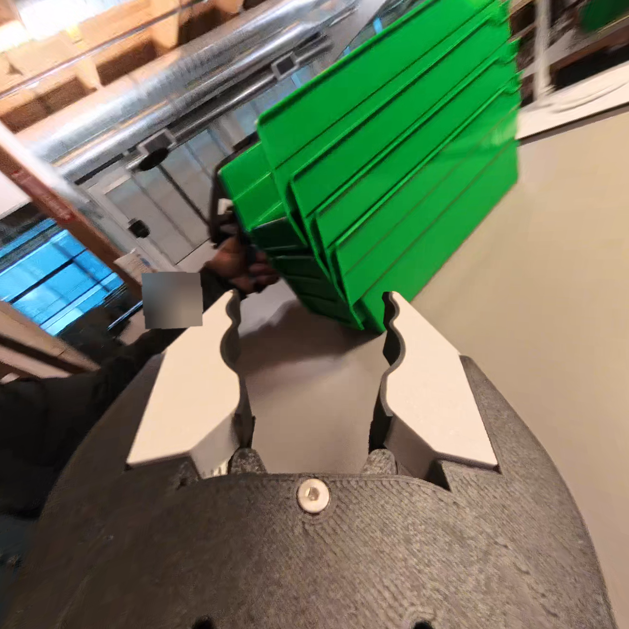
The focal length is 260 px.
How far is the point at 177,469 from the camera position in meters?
0.058

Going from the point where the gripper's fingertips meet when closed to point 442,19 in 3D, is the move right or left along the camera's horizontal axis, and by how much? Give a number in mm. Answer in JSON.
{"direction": "right", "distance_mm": 99}

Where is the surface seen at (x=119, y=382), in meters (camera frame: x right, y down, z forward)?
(-0.321, 0.112, 0.434)

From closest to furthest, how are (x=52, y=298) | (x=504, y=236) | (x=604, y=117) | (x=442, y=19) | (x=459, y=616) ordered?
1. (x=459, y=616)
2. (x=442, y=19)
3. (x=504, y=236)
4. (x=604, y=117)
5. (x=52, y=298)

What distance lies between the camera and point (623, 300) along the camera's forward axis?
15.2 centimetres

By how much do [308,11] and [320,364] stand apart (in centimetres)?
679.9

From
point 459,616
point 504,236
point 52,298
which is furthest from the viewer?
point 52,298

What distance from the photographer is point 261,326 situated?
42.3 centimetres

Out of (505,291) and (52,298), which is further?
(52,298)

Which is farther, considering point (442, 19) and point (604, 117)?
point (604, 117)

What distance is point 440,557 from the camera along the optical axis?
4.3cm

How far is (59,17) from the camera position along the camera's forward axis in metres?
1.810

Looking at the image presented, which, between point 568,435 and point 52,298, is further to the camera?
point 52,298

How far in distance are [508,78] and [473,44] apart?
5.7cm

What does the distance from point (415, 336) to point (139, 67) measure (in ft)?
20.388

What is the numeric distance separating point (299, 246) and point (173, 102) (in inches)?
225.51

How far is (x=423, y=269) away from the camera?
0.852 feet

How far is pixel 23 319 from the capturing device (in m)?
3.116

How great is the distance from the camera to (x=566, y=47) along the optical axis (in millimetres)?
1205

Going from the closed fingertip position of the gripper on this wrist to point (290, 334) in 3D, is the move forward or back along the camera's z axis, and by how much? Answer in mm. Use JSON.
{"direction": "forward", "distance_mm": 194}

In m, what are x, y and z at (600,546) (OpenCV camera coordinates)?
(0.104, 0.084, 0.096)

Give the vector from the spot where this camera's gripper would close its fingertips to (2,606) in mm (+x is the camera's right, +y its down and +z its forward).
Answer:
(-245, 246, 56)

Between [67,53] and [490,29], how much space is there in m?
4.930

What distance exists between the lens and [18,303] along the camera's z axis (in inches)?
172.15

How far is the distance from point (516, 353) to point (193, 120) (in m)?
6.498

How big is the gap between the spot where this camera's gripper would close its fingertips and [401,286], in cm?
12.9

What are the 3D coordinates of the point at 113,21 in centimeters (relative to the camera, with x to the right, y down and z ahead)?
(-237.0, -344.6, 310.6)
